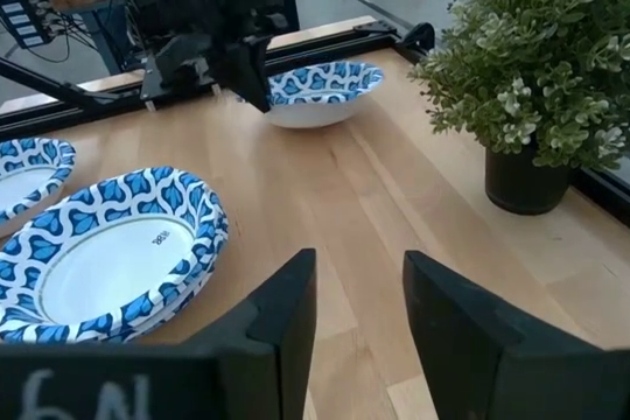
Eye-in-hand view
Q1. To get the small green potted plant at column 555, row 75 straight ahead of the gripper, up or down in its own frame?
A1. Go up.

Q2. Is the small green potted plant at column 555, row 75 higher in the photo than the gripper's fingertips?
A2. Yes.

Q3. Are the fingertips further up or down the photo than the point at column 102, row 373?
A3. The fingertips are further up in the photo.

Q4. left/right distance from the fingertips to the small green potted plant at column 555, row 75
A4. I'd say 13.1 cm to the right.

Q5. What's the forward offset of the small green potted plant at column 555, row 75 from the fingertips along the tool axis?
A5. 14.4 cm.

